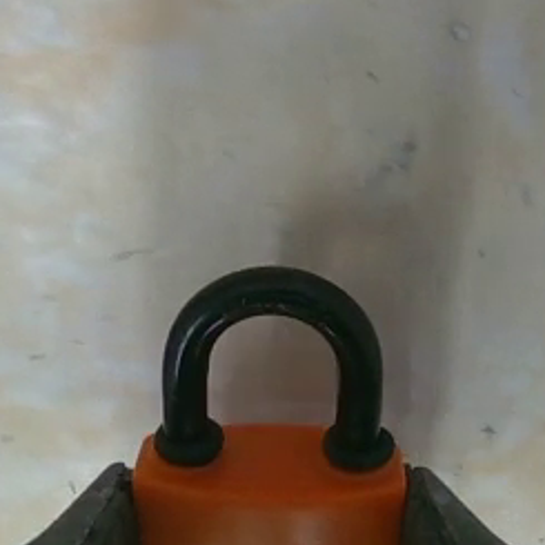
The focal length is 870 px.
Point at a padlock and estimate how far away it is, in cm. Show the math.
Position in the image: (270, 523)
Endpoints: (134, 481), (405, 481)
Apparent span = 405 − 134 = 271 px
Physical span ≈ 4.0 cm
Distance = focal length × physical span ÷ apparent span = 870 × 4.0 ÷ 271 = 12.8 cm
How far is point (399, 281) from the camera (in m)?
0.14
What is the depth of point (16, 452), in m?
0.18
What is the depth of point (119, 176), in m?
0.14
